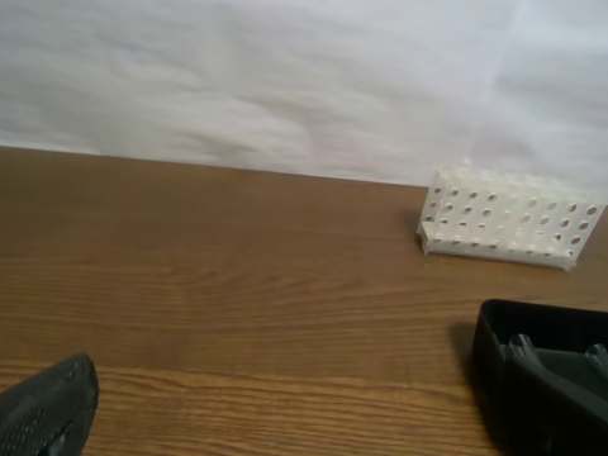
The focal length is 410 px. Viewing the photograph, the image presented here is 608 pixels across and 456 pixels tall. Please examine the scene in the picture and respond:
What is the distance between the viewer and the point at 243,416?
27.7cm

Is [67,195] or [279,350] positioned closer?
[279,350]

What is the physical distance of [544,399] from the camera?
0.079 m

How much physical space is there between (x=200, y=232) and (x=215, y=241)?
2.5 centimetres

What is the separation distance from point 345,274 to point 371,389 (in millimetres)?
142

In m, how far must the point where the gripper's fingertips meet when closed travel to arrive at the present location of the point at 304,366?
0.234

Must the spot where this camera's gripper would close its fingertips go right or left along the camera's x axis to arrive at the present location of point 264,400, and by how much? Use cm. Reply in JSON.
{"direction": "left", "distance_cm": 2.6}

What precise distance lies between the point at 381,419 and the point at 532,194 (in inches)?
12.45

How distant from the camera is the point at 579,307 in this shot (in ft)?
1.414

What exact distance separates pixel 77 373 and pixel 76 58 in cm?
58.5

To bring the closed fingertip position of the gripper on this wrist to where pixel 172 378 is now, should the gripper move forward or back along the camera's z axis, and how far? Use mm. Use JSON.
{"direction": "forward", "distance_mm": 199}

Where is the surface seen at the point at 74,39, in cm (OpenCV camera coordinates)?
(-30.4, -24.9, 53.2)

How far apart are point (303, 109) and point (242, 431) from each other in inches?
17.51

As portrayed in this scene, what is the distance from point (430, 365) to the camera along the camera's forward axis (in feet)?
1.098

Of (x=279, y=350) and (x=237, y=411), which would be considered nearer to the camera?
(x=237, y=411)

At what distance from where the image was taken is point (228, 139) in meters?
0.611

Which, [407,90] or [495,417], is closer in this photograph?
[495,417]

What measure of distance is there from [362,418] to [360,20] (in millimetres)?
473

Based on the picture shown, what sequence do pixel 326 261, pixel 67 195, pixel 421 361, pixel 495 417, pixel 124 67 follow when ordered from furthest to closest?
pixel 124 67
pixel 67 195
pixel 326 261
pixel 421 361
pixel 495 417

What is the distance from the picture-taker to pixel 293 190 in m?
0.587

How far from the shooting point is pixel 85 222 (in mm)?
453

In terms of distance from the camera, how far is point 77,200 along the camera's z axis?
1.614 ft

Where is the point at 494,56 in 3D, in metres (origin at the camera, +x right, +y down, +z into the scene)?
(0.258, -0.233, 0.558)

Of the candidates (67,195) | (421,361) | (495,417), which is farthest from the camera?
(67,195)

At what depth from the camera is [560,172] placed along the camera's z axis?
648mm

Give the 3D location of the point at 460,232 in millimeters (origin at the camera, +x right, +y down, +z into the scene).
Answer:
(183, 5, 482)

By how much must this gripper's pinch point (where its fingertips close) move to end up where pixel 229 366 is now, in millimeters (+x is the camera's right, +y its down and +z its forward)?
(-55, 70, 214)
